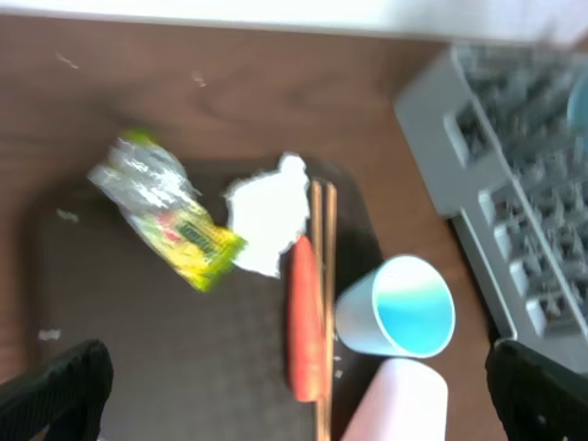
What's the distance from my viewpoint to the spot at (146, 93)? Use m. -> 0.37
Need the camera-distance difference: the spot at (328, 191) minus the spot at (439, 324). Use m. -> 0.10
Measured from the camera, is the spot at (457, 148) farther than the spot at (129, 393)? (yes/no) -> yes
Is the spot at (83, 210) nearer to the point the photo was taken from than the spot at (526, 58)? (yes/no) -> yes
